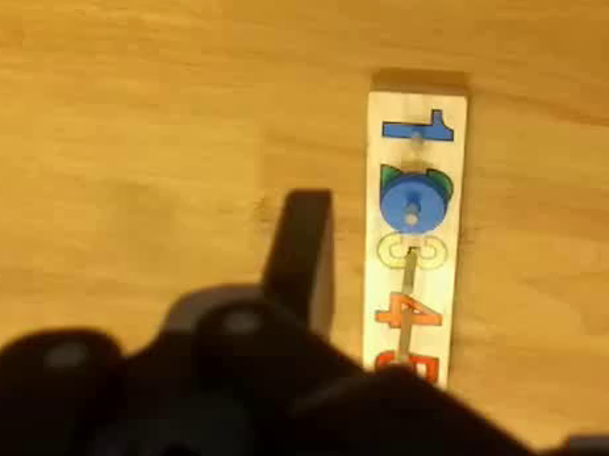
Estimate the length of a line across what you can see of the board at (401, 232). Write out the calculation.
True size: about 5.4 cm
Edge pixels: (366, 231), (459, 236)
Size in the image = sqrt((459 - 366)^2 + (236 - 231)^2) = 93 px
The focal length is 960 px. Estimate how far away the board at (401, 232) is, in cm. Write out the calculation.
Depth = focal length * true size / size in the image = 960 * 5.4 / 93 = 55.7 cm
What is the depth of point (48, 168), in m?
0.57
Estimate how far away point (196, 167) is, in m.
0.56
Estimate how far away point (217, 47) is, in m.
0.52
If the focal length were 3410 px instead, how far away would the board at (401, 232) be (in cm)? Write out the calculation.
Depth = focal length * true size / size in the image = 3410 * 5.4 / 93 = 198.0 cm
